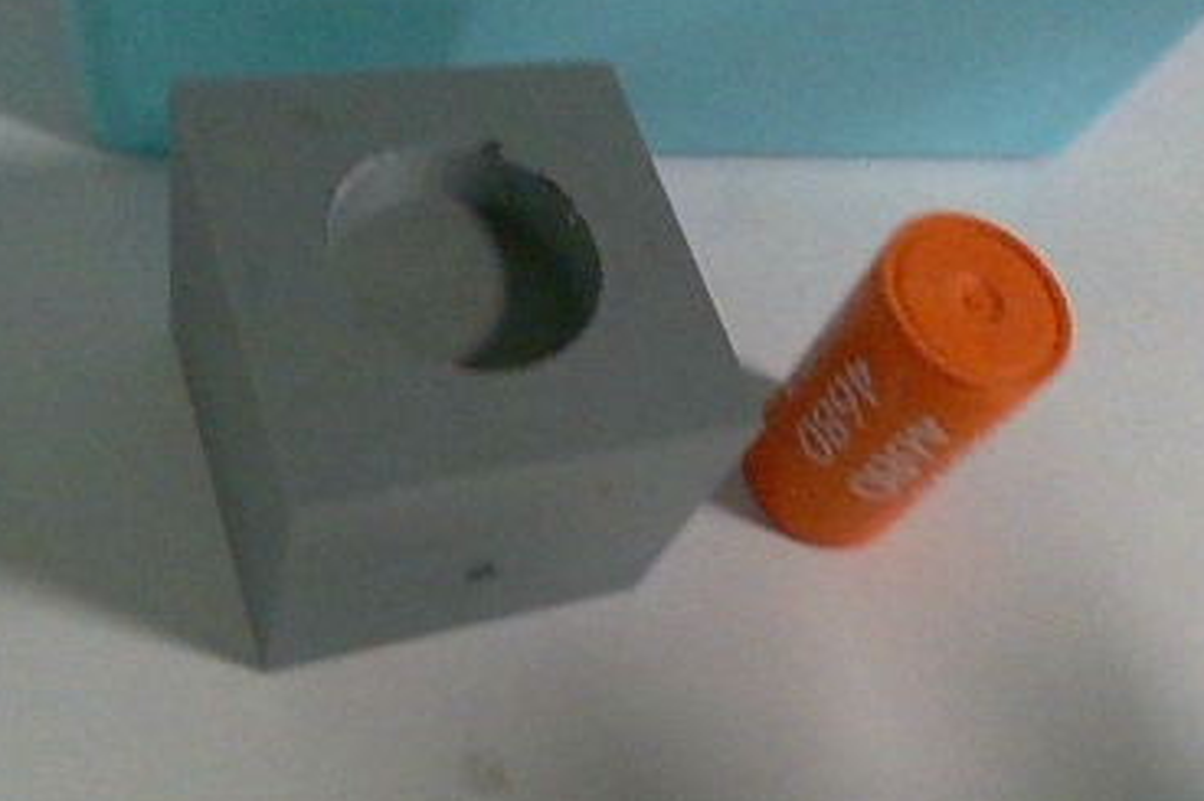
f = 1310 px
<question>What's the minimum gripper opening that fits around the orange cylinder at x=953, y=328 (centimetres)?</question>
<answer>It's about 4.0 centimetres across.</answer>
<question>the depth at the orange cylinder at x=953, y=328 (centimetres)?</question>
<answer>It's roughly 26.3 centimetres from the lens.</answer>
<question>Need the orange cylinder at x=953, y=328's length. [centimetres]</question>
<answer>around 8.6 centimetres</answer>
